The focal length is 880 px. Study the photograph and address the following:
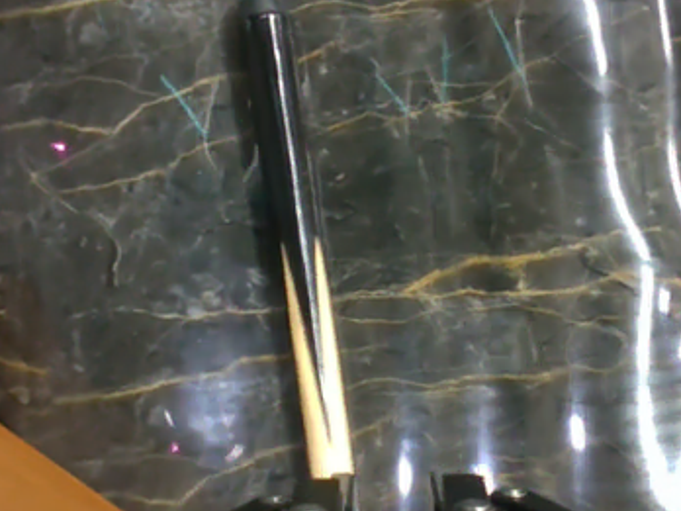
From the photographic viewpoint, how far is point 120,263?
347 mm

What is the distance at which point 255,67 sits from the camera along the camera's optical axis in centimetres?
32.7

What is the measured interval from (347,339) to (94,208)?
10.8 cm

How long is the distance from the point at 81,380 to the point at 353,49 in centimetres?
16.5

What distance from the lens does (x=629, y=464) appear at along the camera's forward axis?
13.40 inches

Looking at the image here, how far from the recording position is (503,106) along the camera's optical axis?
1.080 feet

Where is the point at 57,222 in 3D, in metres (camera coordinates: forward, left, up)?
(0.347, 0.107, 0.013)

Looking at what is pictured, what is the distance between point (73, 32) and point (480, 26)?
0.152 meters

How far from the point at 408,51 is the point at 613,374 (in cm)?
14.7

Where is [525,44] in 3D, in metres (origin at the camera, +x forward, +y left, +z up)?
(0.326, -0.069, 0.079)

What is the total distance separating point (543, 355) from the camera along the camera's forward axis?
33.9 cm

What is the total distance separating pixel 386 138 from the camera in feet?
1.101

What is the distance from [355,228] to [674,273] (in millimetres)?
123

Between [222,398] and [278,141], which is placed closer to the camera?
[278,141]

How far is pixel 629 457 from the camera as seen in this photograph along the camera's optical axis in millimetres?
340

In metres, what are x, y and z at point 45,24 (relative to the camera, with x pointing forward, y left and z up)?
(0.339, 0.109, 0.086)

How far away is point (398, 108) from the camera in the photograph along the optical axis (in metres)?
0.334

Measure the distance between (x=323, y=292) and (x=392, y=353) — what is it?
0.124 feet

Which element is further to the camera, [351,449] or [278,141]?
[351,449]

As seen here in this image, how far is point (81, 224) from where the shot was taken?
0.346m
